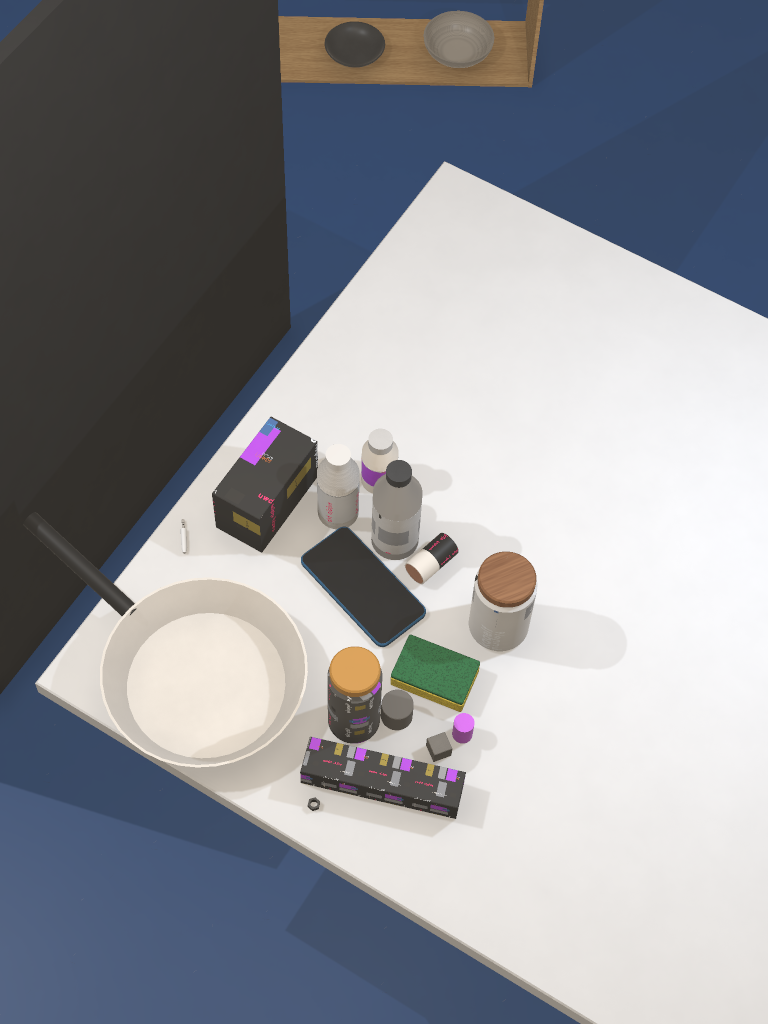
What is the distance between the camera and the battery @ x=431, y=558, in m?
2.12

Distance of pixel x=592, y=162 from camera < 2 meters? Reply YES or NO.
NO

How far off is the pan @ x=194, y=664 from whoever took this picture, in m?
2.07

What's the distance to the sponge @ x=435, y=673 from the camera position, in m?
2.05

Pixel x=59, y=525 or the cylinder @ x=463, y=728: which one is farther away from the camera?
pixel x=59, y=525

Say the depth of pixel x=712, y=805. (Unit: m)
2.01

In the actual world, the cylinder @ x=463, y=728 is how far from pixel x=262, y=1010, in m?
0.73

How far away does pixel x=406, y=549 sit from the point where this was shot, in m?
2.13

